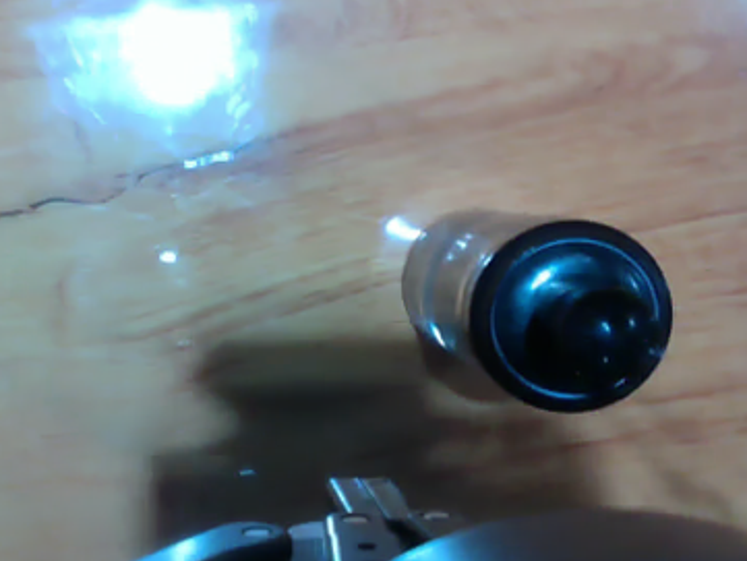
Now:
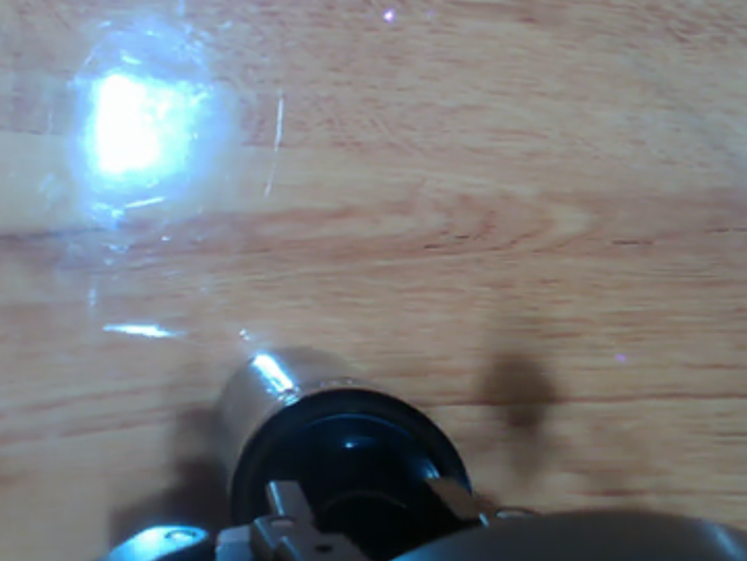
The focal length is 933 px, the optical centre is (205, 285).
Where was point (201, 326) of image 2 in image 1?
[381, 204]
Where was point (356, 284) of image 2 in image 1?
[511, 145]
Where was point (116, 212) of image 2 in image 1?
[295, 118]
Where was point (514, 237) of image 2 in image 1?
[643, 81]
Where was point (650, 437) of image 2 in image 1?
out of view
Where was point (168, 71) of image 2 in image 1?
out of view
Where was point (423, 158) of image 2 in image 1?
[555, 25]
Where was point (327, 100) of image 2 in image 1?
out of view
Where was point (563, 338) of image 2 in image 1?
[696, 162]
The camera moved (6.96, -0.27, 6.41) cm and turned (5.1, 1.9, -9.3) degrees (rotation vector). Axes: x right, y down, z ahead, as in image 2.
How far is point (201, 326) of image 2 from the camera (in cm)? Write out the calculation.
Same point in image 1: (381, 204)
Lens distortion: small
With the camera's turn undone = (381, 204) rotated by (-5.1, -1.9, 9.3) degrees = (353, 314)
Disparity in x = 353 - 201 = 152 px
Pixels from centre = 353 - 205 = 148 px
Depth = (focal length × move right - pixels from centre × move ahead) / disparity = (933 × 6.96 - 148 × 6.41) / 152 = (6493.68 - 948.68) / 152 = 5545 / 152 = 36.5 cm
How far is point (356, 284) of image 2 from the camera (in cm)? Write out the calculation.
Same point in image 1: (511, 145)
Lens distortion: small
With the camera's turn undone = (511, 145) rotated by (-5.1, -1.9, 9.3) degrees = (487, 277)
Disparity in x = 487 - 356 = 131 px
Pixels from centre = 487 - 205 = 282 px
Depth = (focal length × move right - pixels from centre × move ahead) / disparity = (933 × 6.96 - 282 × 6.41) / 131 = (6493.68 - 1807.62) / 131 = 4686.06 / 131 = 35.8 cm
